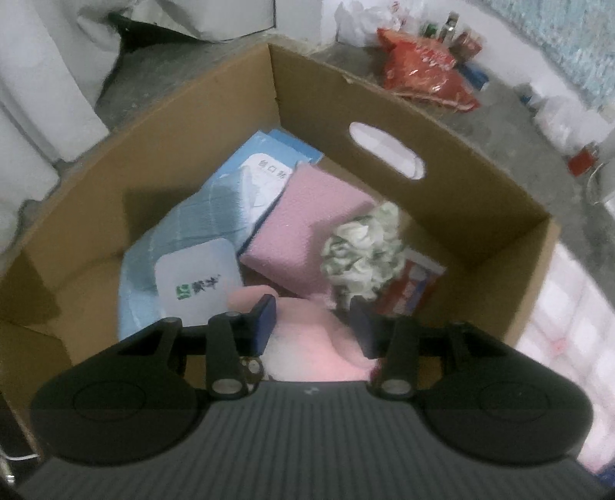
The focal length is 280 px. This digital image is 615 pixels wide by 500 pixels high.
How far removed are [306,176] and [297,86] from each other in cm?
8.9

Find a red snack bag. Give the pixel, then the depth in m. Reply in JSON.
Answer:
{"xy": [423, 73], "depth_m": 0.911}

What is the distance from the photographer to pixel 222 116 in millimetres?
234

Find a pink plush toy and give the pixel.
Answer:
[307, 346]

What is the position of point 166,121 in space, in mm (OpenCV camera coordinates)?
(-110, -91, 192)

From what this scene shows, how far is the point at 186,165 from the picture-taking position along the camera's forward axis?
0.233 m

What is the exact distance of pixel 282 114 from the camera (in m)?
0.290

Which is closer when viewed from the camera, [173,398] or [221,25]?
[173,398]

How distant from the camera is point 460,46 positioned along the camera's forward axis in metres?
1.027

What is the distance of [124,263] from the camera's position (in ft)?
0.745

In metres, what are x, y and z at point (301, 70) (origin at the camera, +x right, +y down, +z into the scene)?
(-0.005, -0.155, 0.233)

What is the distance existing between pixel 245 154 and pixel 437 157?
0.593 feet

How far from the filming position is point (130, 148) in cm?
17.9

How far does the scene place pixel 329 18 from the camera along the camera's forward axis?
920 mm

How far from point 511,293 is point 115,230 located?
295 millimetres

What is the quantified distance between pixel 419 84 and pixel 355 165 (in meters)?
0.861

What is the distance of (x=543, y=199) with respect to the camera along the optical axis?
0.851 meters

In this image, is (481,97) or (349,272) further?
(481,97)

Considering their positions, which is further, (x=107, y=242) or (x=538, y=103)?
(x=538, y=103)
